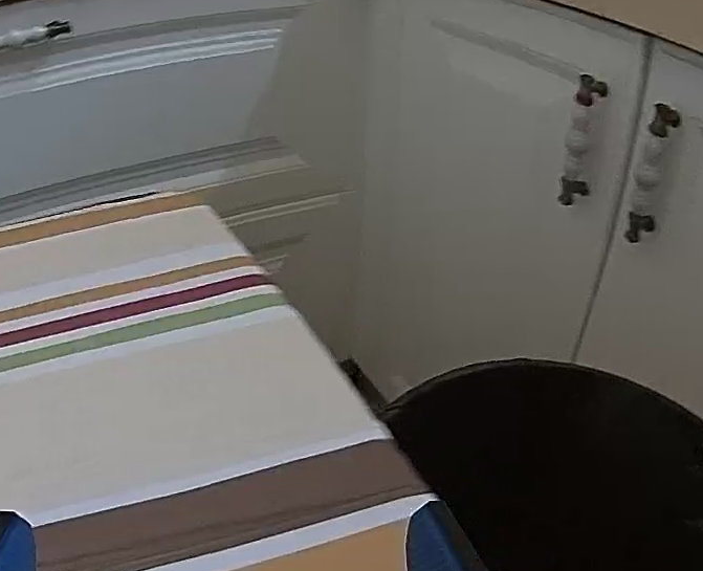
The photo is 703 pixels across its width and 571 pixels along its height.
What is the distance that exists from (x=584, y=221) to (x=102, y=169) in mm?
516

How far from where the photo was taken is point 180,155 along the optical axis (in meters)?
0.73

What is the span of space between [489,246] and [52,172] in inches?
19.29

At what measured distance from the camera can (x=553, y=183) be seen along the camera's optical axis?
1.945ft

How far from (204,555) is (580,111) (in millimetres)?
459

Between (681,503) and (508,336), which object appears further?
(508,336)

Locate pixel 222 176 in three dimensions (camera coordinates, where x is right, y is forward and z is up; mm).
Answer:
(-156, 778, 136)

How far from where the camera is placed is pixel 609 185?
53.3 centimetres

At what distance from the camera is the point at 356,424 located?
246mm

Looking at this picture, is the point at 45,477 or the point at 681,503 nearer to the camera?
the point at 45,477

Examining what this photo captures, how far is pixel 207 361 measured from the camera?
272 millimetres

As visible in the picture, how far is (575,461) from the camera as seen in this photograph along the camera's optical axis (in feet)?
1.32

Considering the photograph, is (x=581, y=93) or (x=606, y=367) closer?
(x=581, y=93)

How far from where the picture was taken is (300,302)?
3.119ft

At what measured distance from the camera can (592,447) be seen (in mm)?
396

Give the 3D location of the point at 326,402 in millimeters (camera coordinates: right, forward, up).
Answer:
(-10, 255, -47)

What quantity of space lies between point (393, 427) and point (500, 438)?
9.5 cm
